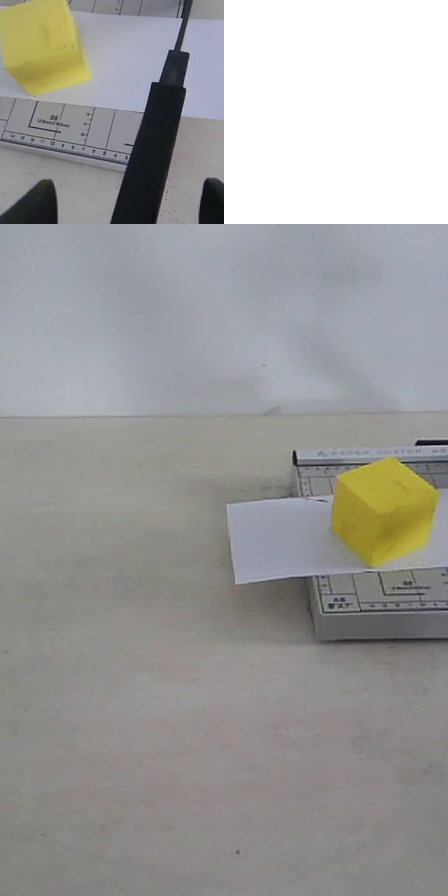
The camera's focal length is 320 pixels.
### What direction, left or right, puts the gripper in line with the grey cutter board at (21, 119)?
Left.

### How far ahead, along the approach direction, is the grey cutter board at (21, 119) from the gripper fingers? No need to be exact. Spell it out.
Eighteen centimetres.

